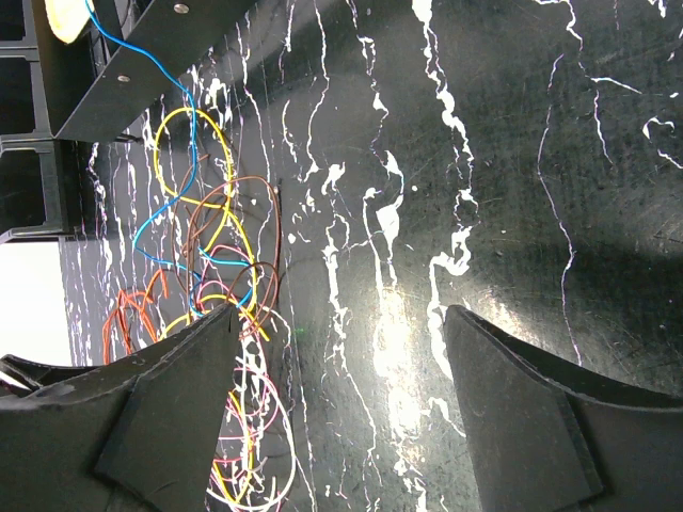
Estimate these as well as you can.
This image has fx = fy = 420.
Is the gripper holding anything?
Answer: No, its jaws are open with nothing held between them.
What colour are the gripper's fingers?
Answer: Dark grey or black
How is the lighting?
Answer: It is bright enough to see clearly, with a glare reflecting off the glossy surface.
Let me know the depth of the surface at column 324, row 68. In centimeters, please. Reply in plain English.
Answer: Roughly 24 cm from the viewpoint.
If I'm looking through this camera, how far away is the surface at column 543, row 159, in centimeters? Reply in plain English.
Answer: It's roughly 17 cm from the lens.
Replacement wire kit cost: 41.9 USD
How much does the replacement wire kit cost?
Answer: 41.9 USD
